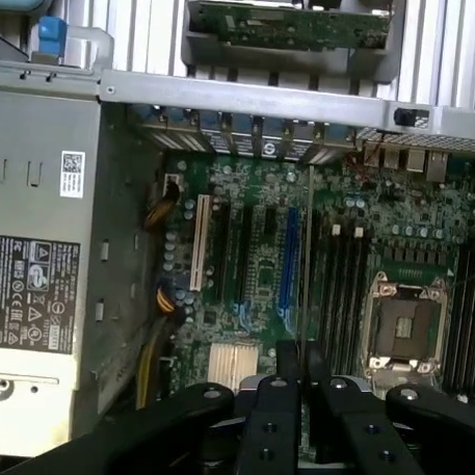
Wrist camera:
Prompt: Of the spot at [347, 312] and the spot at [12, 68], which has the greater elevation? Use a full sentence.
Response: Of the spot at [347, 312] and the spot at [12, 68], the spot at [12, 68] is higher.

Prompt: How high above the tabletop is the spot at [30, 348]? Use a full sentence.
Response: The spot at [30, 348] is 0.148 m above the tabletop.

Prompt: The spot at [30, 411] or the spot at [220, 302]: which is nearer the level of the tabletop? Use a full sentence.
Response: Of the spot at [30, 411] and the spot at [220, 302], the spot at [220, 302] is lower.

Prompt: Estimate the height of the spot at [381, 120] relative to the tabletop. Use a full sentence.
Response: Measured up from the tabletop, the spot at [381, 120] is at 0.160 m.

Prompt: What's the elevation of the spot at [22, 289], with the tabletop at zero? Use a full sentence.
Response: Relative to the tabletop, the height of the spot at [22, 289] is 0.150 m.

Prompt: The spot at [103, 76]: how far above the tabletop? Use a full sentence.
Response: The spot at [103, 76] is 0.162 m above the tabletop.

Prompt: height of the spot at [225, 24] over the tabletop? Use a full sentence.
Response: Relative to the tabletop, the height of the spot at [225, 24] is 0.048 m.

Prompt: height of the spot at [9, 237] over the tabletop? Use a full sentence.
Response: Measured up from the tabletop, the spot at [9, 237] is at 0.153 m.

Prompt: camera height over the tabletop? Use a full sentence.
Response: The lens's height over the tabletop is 0.384 m.

